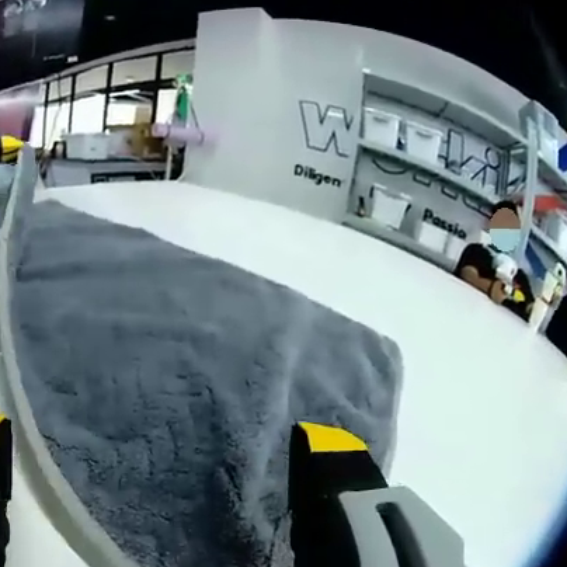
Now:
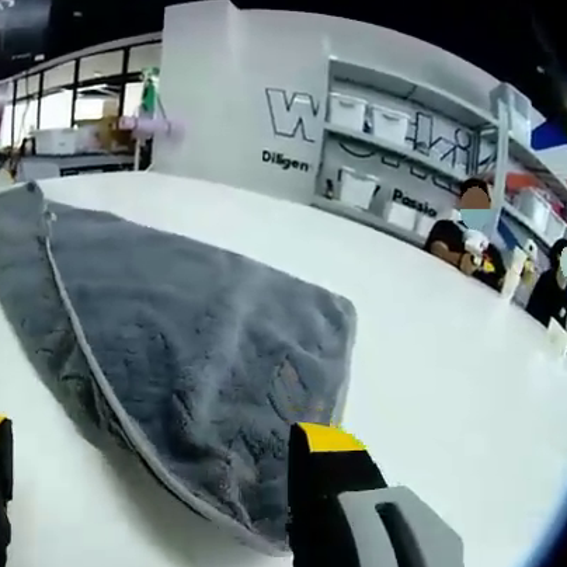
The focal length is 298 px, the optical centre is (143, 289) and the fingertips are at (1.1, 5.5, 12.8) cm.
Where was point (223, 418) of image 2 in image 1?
[270, 493]
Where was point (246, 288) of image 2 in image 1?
[292, 328]
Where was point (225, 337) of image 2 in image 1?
[275, 392]
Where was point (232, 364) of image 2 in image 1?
[282, 427]
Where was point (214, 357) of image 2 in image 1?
[266, 419]
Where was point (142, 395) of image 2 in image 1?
[185, 464]
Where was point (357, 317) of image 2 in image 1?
[403, 364]
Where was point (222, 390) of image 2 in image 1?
[271, 460]
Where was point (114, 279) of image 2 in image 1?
[149, 311]
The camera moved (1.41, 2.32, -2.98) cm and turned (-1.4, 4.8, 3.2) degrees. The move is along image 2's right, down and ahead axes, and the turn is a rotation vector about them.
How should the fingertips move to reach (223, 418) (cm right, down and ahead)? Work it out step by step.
In image 1: (270, 493)
Lens distortion: too large to triangulate
Depth ≈ 14.9 cm
Right of the camera ≈ 4.4 cm
Down from the camera ≈ 7.2 cm
From the fingertips = (right, down, depth) - fingertips = (4.4, 7.2, 14.9) - (1.1, 5.5, 12.8) = (3.3, 1.7, 2.1) cm
Between the fingers? no
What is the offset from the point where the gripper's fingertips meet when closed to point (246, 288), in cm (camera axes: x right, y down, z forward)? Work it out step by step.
In image 1: (292, 328)
Lens distortion: too large to triangulate
Depth ≈ 28.5 cm
Right of the camera ≈ 10.2 cm
Down from the camera ≈ -0.1 cm
From the fingertips = (right, down, depth) - fingertips = (10.2, -0.1, 28.5) - (1.1, 5.5, 12.8) = (9.1, -5.6, 15.7) cm
Between the fingers? no
